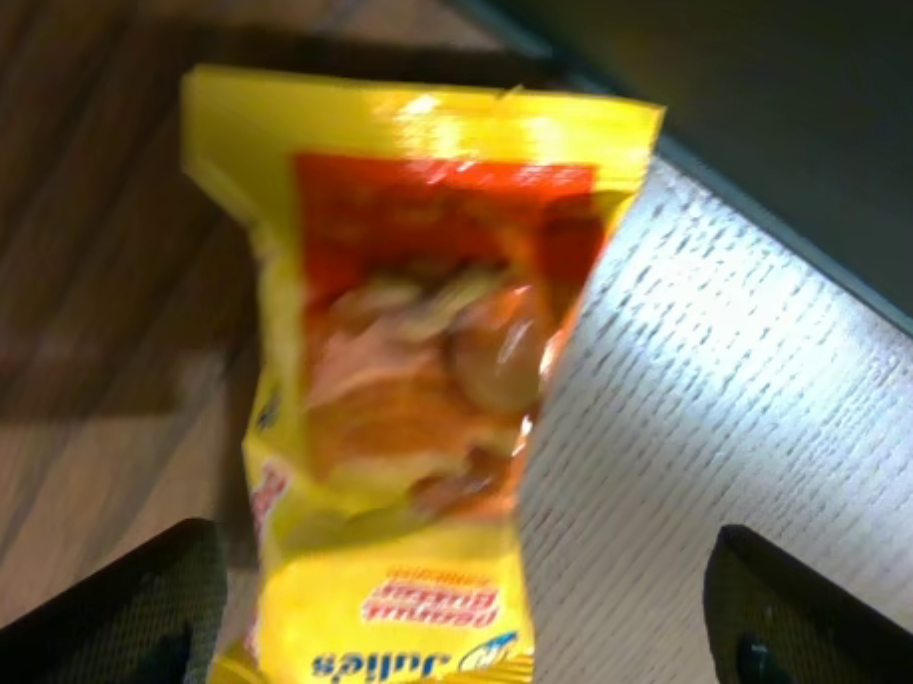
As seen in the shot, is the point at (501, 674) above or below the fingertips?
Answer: below
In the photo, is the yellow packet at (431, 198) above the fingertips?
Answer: yes
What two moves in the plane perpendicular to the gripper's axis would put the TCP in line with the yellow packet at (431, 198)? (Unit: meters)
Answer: left 0.003 m, then up 0.049 m
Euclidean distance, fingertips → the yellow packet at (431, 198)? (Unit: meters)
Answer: roughly 0.052 m
